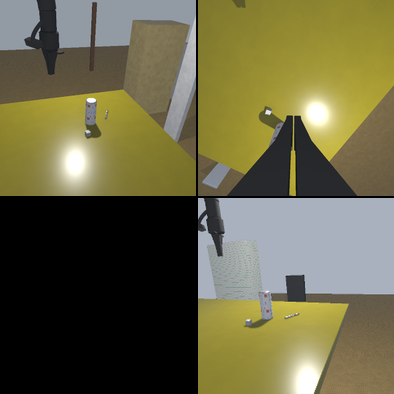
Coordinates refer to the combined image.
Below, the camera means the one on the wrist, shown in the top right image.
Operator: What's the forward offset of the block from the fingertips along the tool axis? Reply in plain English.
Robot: 11.1 inches forward.
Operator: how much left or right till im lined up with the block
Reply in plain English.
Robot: Looks like 4.2 inches left.
